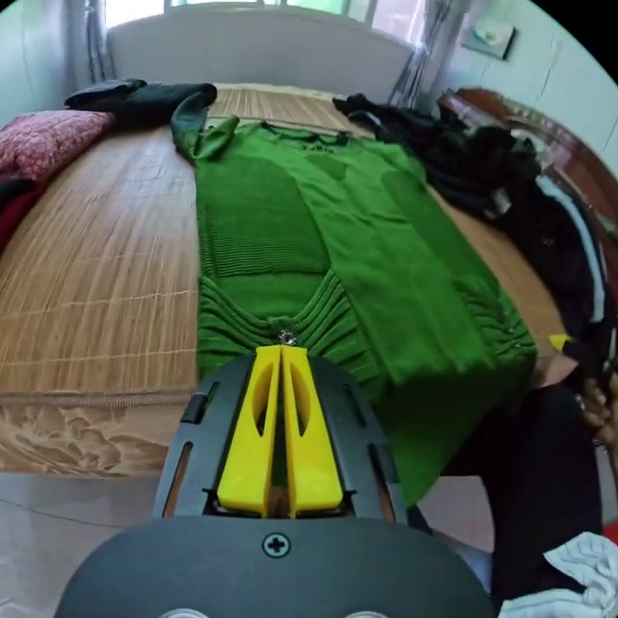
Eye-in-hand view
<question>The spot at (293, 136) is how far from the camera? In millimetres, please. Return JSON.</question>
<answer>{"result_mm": 621}</answer>
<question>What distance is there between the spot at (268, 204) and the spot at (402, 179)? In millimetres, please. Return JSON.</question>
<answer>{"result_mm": 421}</answer>
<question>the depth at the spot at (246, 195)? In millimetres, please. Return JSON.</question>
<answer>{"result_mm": 394}</answer>
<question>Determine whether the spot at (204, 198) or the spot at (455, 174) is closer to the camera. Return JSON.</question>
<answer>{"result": "spot at (204, 198)"}</answer>
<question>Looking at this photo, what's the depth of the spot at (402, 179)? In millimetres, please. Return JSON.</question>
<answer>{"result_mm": 603}</answer>
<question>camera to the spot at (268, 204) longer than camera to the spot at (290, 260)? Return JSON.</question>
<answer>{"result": true}</answer>
